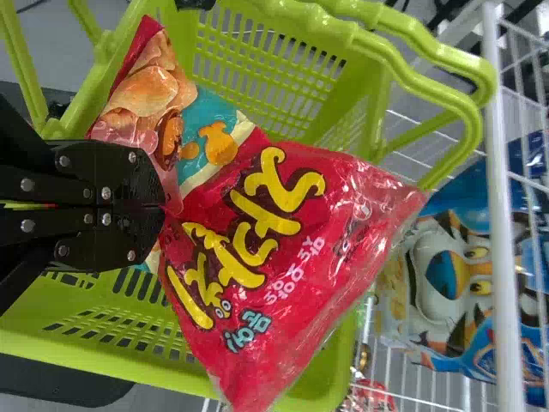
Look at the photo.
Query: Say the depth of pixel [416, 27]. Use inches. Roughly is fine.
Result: Roughly 6 in.
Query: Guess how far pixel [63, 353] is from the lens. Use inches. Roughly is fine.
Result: Depth: 9 in.
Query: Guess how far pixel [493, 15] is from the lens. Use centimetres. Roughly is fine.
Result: Roughly 29 cm from the viewpoint.
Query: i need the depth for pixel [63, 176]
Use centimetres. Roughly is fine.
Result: It's roughly 12 cm from the lens.
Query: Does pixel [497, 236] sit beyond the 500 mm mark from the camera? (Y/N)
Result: N
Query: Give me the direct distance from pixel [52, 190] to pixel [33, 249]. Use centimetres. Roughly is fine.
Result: roughly 2 cm
